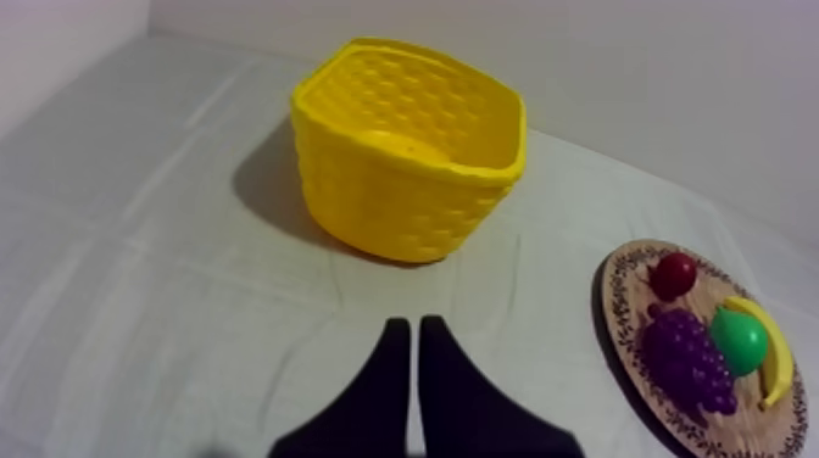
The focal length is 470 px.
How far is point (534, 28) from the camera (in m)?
0.612
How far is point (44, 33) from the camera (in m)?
0.390
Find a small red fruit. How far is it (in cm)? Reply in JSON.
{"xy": [672, 279], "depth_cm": 46.0}
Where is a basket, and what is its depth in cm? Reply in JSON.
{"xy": [411, 123], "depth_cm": 54.0}
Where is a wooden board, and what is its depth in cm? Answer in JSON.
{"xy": [755, 433], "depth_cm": 34.9}
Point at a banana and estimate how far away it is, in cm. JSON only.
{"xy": [778, 363], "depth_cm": 39.9}
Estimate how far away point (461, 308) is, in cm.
38.7
